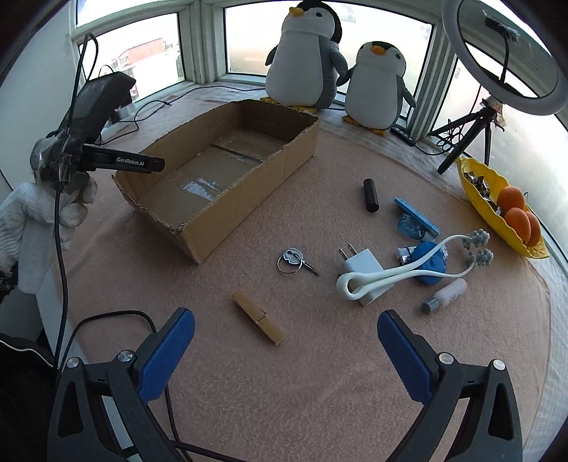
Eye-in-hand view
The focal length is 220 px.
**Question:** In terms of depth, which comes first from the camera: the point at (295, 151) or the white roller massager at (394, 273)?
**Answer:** The white roller massager at (394, 273), I think.

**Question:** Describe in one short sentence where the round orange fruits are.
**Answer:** The orange fruits are in the yellow bowl.

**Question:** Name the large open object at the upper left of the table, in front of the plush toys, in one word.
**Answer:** Box

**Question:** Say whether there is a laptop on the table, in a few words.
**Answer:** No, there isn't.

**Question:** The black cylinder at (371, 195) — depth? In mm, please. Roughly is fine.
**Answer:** About 268 millimeters from the camera.

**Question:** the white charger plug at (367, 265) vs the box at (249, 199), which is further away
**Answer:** Looks like the box.

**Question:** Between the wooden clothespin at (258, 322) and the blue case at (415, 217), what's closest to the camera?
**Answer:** Looks like the wooden clothespin.

